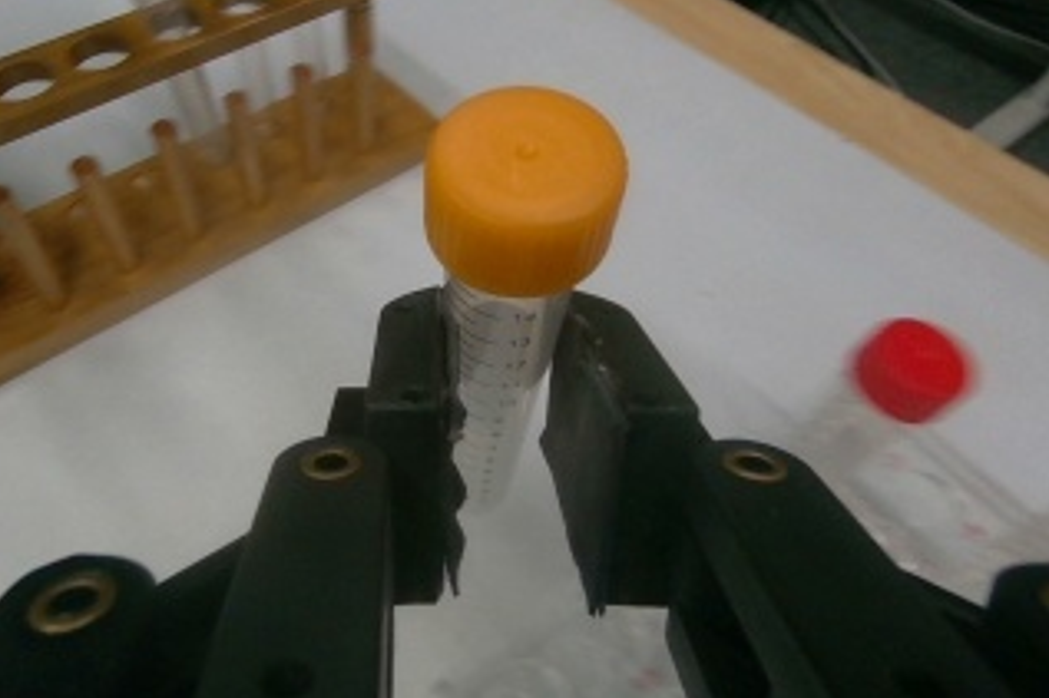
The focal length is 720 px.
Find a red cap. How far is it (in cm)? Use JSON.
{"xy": [911, 362], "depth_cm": 14.8}
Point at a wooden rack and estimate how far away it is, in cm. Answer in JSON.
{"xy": [24, 289], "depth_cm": 28.7}
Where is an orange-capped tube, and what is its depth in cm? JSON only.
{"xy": [524, 160], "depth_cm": 5.9}
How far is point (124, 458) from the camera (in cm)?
26.3
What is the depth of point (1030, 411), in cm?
29.1
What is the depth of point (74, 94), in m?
0.252
